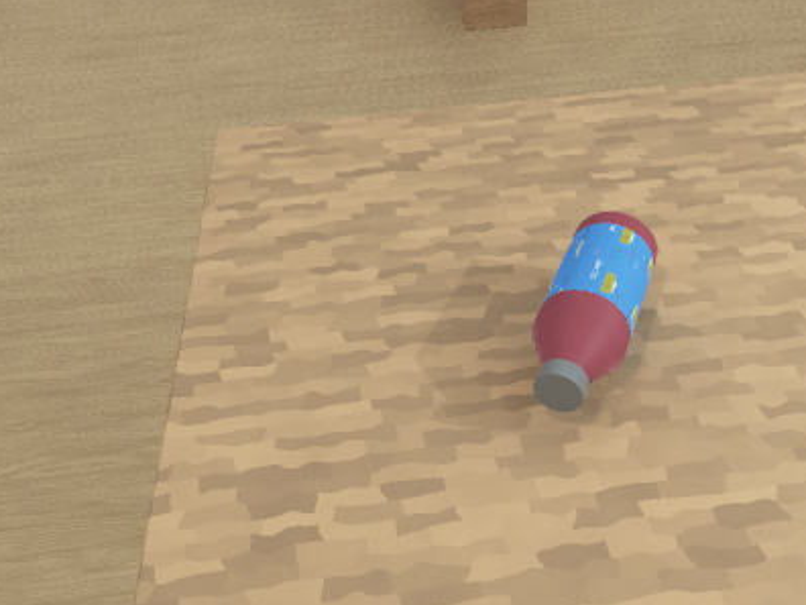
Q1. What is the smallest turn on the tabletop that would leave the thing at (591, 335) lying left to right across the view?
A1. Approximately 67 deg

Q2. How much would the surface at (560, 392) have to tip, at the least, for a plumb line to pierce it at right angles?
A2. Approximately 90 deg

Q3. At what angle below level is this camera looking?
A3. Approximately 40 deg

